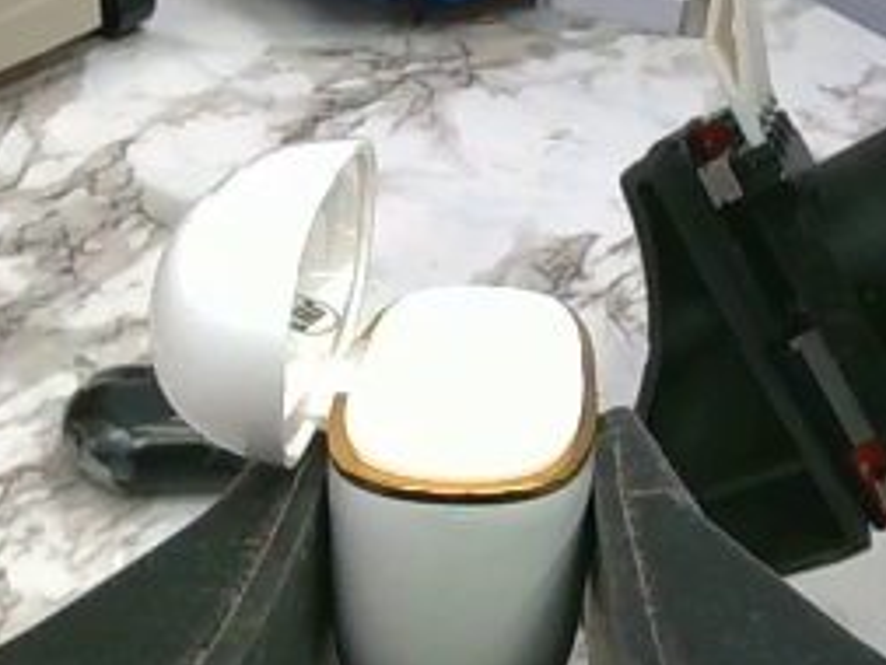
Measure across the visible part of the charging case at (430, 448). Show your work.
Real size ≈ 4.9 cm
Edge pixels: (252, 166), (566, 664)
Apparent size = √((566 - 252)² + (664 - 166)²) = 589 px
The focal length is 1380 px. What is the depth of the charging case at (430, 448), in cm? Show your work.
Depth = focal length × real size / apparent size = 1380 × 4.9 / 589 = 11.5 cm
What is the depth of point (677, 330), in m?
0.31
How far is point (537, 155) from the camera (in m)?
0.58
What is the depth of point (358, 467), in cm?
10.7
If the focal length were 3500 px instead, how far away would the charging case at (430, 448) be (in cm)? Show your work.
Depth = focal length × real size / apparent size = 3500 × 4.9 / 589 = 29.1 cm
